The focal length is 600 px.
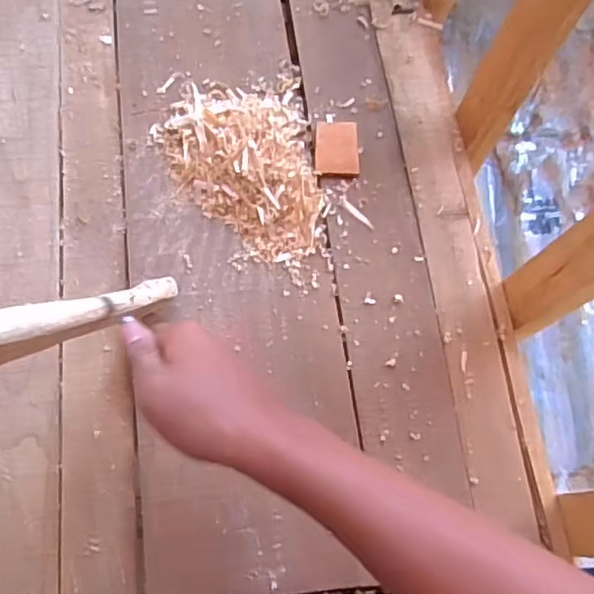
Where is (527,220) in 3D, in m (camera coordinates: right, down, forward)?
(0.417, -0.138, 1.201)

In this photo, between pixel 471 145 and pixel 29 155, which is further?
pixel 471 145

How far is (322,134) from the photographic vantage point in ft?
2.135

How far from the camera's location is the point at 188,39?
0.679m

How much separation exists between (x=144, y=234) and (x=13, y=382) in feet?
0.622

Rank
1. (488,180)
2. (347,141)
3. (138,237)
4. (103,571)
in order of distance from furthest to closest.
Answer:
(488,180), (347,141), (138,237), (103,571)

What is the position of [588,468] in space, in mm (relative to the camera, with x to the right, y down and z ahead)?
(494, 301, 1112)

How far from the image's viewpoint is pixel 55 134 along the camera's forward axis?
611 millimetres

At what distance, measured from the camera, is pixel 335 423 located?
1.780 feet

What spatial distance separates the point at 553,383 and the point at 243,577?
836mm

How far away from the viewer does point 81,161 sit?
60.3 cm

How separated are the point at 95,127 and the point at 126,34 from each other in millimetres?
131

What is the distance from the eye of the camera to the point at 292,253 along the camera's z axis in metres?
0.595

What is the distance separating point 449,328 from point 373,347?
7.7cm

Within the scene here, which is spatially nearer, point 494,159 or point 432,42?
point 432,42

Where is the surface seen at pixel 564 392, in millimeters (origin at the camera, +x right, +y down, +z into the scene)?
(463, 174, 1139)

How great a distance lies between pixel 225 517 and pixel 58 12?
0.590m

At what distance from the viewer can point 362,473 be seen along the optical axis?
329 mm

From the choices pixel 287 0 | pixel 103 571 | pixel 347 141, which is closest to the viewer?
pixel 103 571

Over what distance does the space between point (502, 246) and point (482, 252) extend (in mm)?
582

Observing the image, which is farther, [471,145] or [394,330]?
[471,145]

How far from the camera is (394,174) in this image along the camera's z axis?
65.3 cm

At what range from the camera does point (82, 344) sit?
0.528 meters
